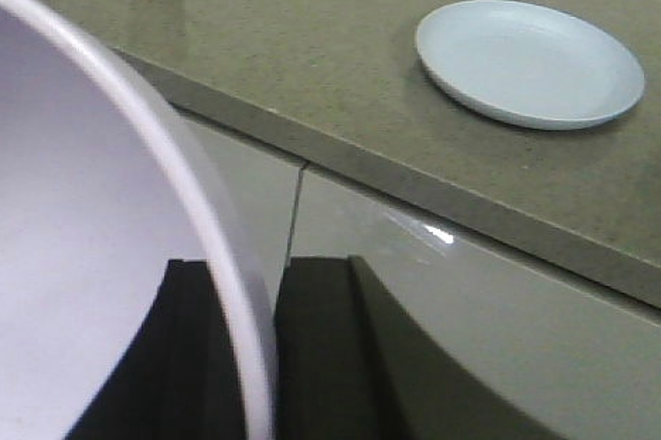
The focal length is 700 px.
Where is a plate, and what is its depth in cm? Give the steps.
Location: (524, 64)
Opposite edges: (417, 43), (643, 88)
Span in pixels = sqrt((643 - 417)^2 + (88 - 43)^2) = 230 px
Physical span ≈ 22.4 cm
Distance = focal length * physical span / span in pixels = 700 * 22.4 / 230 = 68.2 cm
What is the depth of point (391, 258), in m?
0.70
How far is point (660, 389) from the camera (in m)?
0.62
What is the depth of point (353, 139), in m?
0.65
